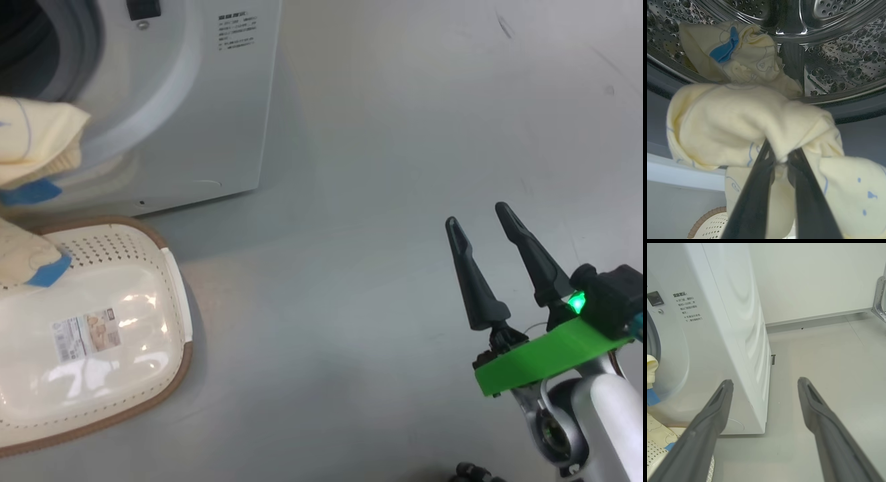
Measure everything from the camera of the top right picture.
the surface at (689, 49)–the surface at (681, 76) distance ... 68 mm
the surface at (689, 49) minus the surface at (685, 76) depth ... 38 mm
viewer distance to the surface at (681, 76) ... 216 mm
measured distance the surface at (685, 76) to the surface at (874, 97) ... 223 mm
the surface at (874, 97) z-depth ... 147 mm
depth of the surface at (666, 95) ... 189 mm
